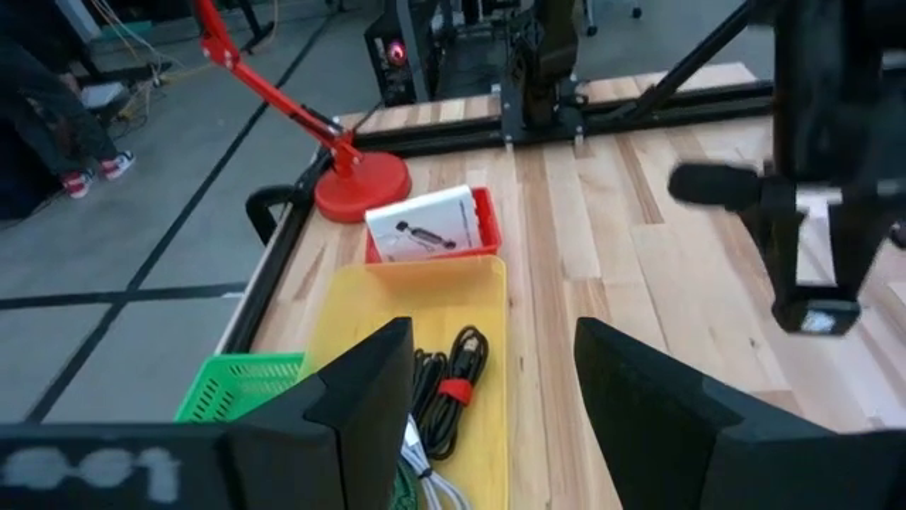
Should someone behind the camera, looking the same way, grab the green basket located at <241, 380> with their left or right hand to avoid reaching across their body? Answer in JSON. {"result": "left"}
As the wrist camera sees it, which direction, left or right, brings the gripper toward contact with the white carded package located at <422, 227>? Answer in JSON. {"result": "left"}
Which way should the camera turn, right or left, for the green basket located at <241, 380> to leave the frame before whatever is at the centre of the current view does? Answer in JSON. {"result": "right"}
